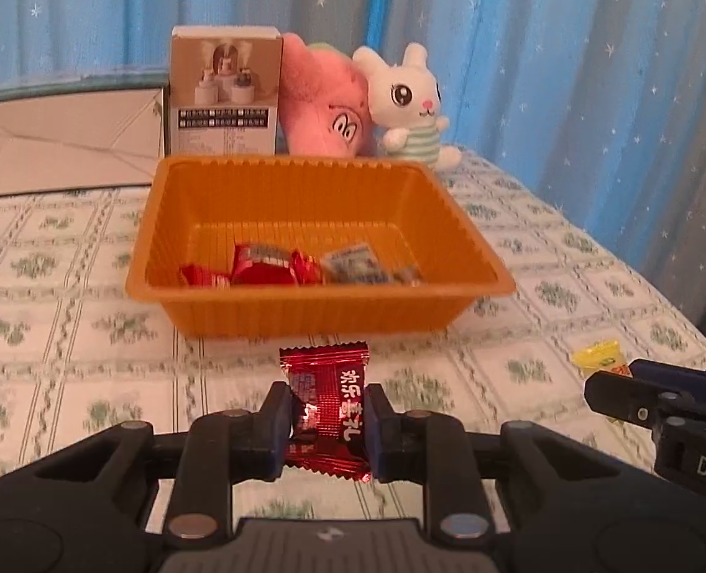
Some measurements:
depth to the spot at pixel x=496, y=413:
31.1 cm.
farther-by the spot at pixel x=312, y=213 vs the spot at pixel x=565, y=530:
41.8 cm.
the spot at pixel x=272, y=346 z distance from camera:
33.7 cm.
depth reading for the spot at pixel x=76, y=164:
47.4 cm.
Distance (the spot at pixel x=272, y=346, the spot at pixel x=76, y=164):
36.0 cm.
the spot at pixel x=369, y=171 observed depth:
46.9 cm.
